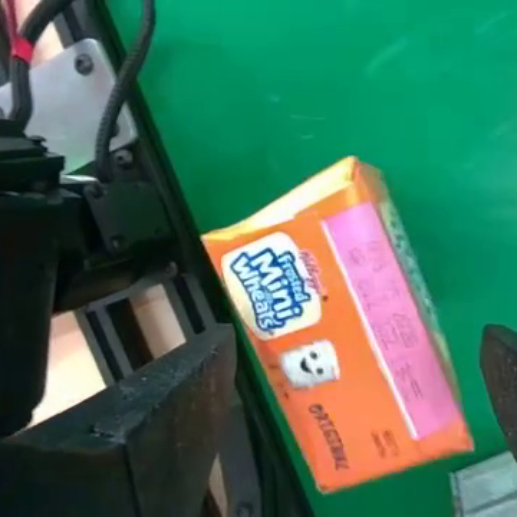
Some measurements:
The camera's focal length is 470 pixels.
Straight-line range from the fingertips to the orange box seen at 315,260: 2.6 centimeters.
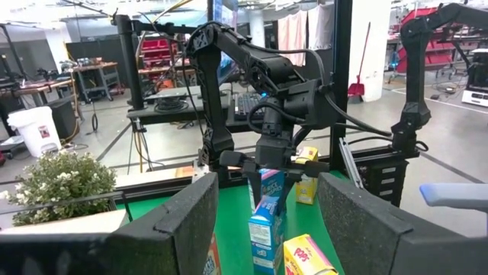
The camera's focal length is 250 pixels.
Straight-line range from the fingertips to the blue box seen at 271,176: 42.2 centimeters.
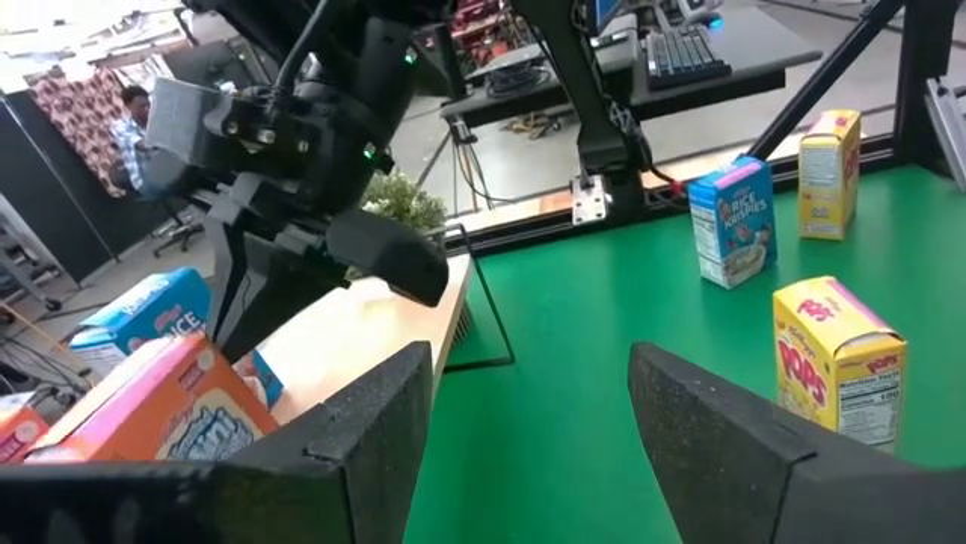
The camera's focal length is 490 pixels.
Straight-line range from the fingertips to the blue box seen at 162,309: 29.8 centimeters.
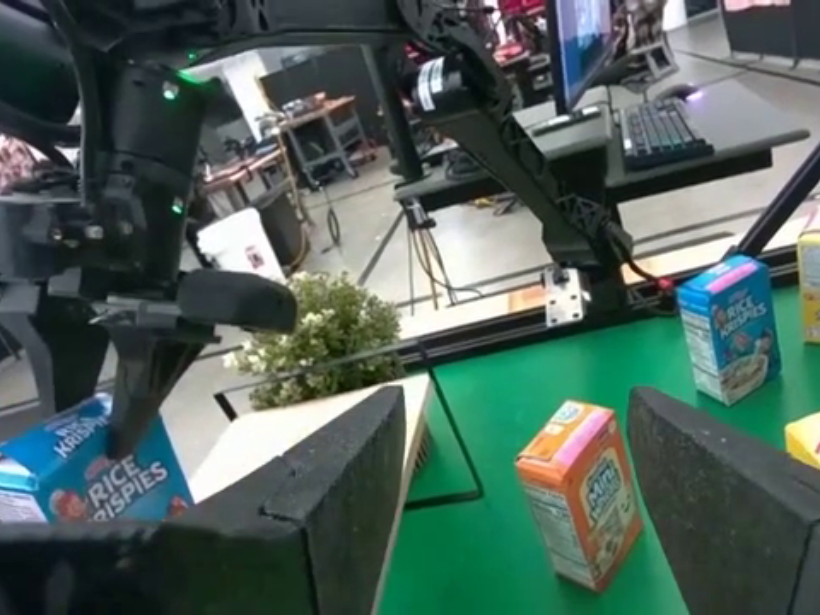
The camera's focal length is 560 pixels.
Straight-line range from the fingertips to the blue box seen at 55,480: 25.9 centimeters.
